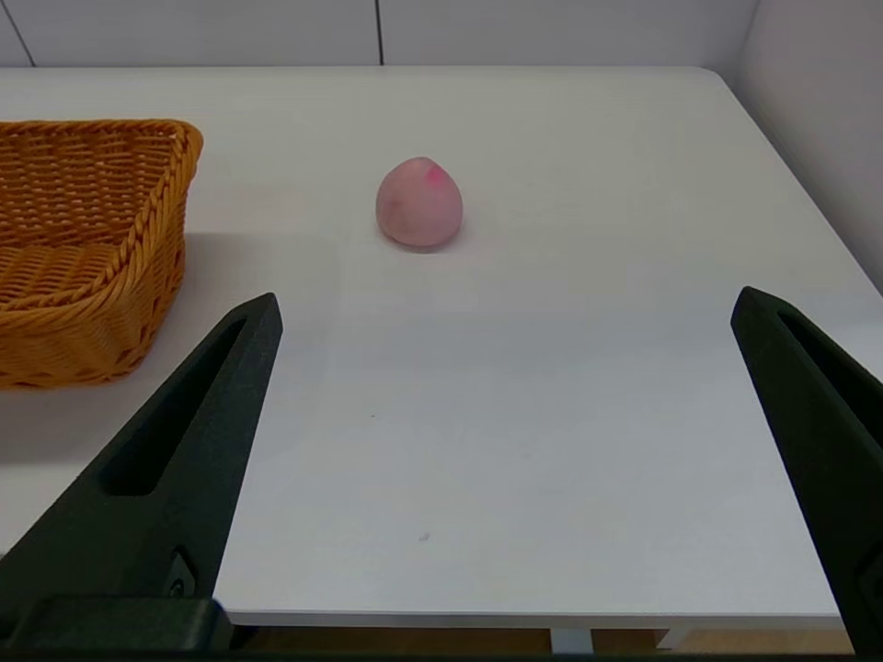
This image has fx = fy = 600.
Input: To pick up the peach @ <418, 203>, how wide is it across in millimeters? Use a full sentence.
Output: The peach @ <418, 203> is approximately 59 millimeters in width.
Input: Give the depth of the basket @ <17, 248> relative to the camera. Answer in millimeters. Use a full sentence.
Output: The image puts the basket @ <17, 248> at a depth of 399 millimeters.
